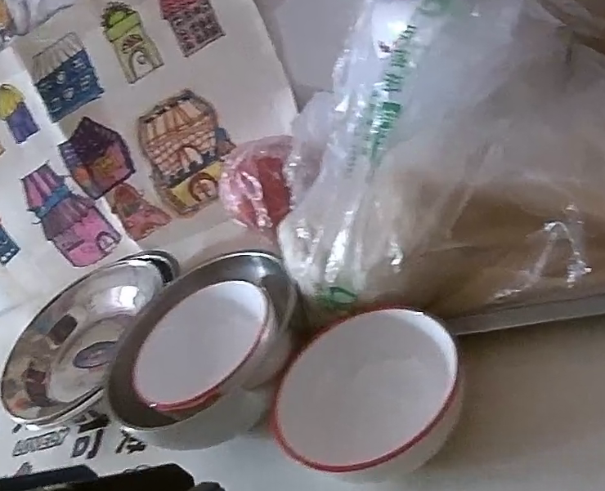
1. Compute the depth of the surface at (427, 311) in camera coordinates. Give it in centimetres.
roughly 28.7cm
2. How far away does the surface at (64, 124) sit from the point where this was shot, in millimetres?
roughly 474mm
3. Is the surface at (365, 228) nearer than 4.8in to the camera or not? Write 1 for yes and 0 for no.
0
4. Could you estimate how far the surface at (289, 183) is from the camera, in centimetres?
roughly 39.2cm
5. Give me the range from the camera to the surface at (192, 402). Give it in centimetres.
roughly 28.5cm
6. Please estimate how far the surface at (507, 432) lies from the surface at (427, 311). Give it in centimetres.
roughly 7.3cm
